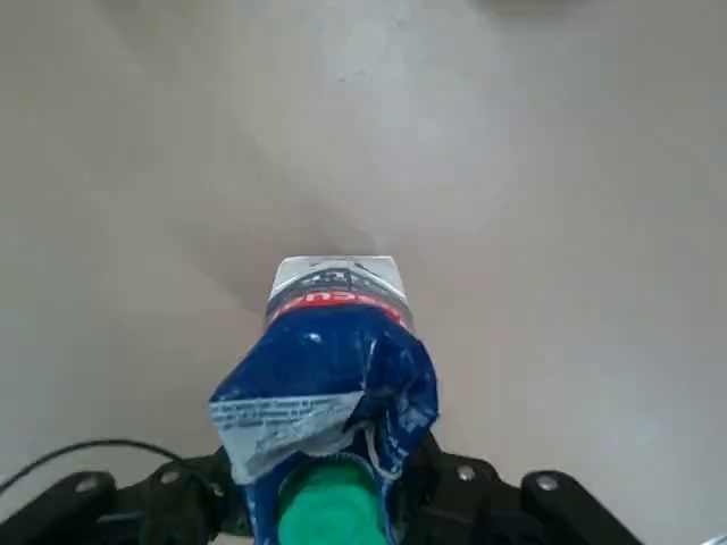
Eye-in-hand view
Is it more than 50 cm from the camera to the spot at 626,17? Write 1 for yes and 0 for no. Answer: 0
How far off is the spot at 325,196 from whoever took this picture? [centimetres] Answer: 30.4 cm.
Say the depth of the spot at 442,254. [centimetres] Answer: 31.2 cm.
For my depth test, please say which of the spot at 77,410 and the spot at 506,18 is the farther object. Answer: The spot at 77,410.
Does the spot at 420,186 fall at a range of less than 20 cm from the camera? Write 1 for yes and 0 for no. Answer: 0
